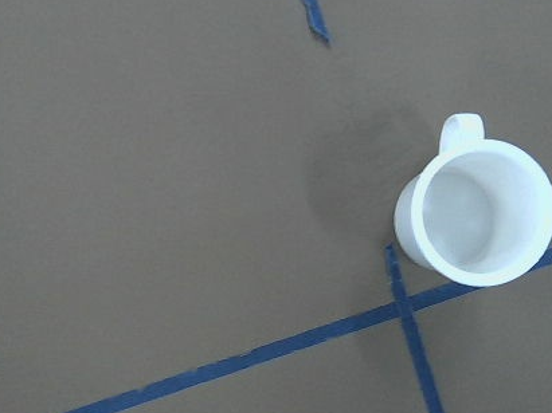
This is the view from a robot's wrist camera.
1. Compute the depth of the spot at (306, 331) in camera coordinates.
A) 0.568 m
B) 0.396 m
B) 0.396 m
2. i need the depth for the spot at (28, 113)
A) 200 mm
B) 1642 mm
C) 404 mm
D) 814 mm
C) 404 mm
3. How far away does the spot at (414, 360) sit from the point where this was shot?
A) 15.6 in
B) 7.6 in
A) 15.6 in
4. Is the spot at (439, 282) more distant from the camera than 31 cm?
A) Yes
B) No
A) Yes
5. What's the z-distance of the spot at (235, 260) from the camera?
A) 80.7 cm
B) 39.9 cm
B) 39.9 cm
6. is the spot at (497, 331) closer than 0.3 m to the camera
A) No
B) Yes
A) No
